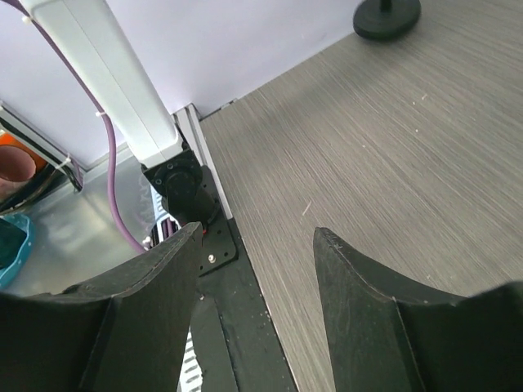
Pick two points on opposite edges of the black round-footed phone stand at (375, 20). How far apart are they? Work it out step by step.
Real size ≈ 11.0 cm
Edges: (353, 20), (417, 20)
Size in the image = 417 − 353 = 64 px
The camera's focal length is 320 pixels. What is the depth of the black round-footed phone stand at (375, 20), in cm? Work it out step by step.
Distance from the camera = focal length × real size ÷ size in the image = 320 × 11.0 ÷ 64 = 55.0 cm
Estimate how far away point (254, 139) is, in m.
0.562
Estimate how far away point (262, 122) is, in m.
0.577
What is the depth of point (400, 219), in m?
0.380
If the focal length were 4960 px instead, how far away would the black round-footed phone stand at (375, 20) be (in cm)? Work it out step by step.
Distance from the camera = focal length × real size ÷ size in the image = 4960 × 11.0 ÷ 64 = 852.5 cm
